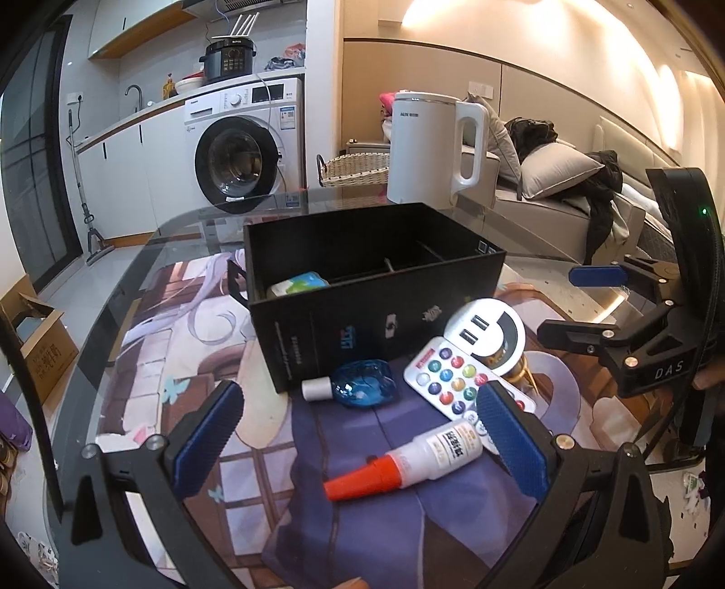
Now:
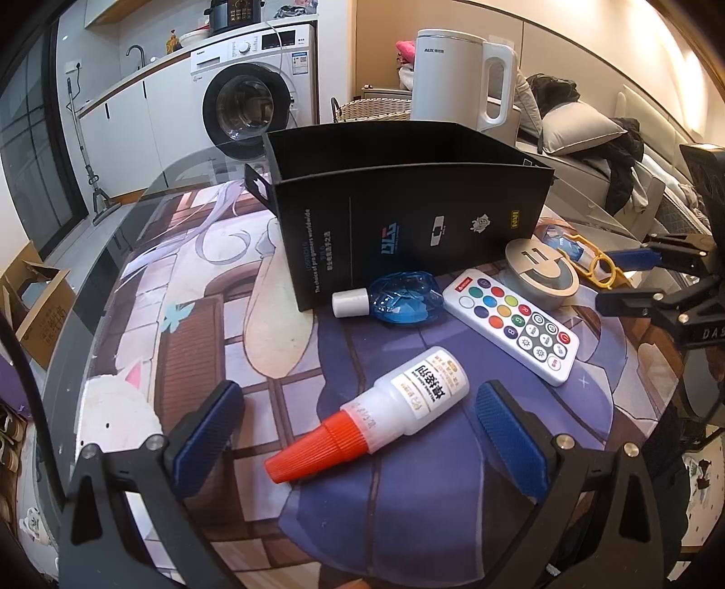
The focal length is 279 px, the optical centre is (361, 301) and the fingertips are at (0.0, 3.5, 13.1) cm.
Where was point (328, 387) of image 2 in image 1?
[299, 457]
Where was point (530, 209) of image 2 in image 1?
[483, 291]
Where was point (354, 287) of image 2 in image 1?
[319, 375]
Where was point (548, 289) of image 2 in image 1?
[504, 358]
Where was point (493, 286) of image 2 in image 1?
[454, 355]
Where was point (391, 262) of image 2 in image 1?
[351, 352]
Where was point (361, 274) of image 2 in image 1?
[326, 364]
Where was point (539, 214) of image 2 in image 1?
[495, 287]
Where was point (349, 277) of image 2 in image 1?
[316, 365]
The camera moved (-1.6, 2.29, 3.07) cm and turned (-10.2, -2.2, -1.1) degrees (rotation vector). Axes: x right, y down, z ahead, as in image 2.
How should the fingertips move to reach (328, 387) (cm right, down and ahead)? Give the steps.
Same point in image 1: (299, 457)
Lens distortion: too large to triangulate
Depth ≈ 12.1 cm
Right of the camera ≈ -1.5 cm
Down from the camera ≈ 3.9 cm
From the fingertips = (right, down, depth) − fingertips = (-1.5, 3.9, 12.1) − (0.0, 3.5, 13.1) = (-1.5, 0.4, -1.0) cm
Is that point where the fingertips would close? yes
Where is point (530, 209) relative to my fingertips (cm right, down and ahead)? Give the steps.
Same point in image 1: (483, 291)
Lens distortion: too large to triangulate
Depth ≈ 15.9 cm
Right of the camera ≈ 11.7 cm
Down from the camera ≈ -6.4 cm
From the fingertips = (right, down, depth) − fingertips = (11.7, -6.4, 15.9) − (0.0, 3.5, 13.1) = (11.7, -9.9, 2.8) cm
Is that point where the fingertips would close? no
